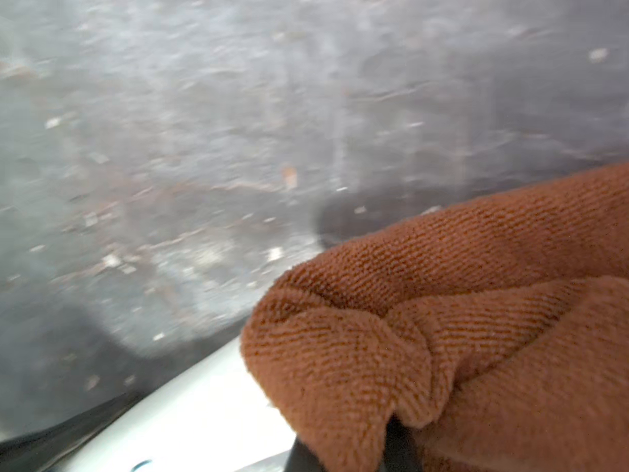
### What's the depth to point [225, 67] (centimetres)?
The depth is 10.4 centimetres.

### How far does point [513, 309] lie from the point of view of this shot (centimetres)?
Looks like 8.4 centimetres.

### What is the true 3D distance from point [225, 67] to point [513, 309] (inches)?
It's about 4.1 inches.

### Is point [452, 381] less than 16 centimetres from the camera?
Yep

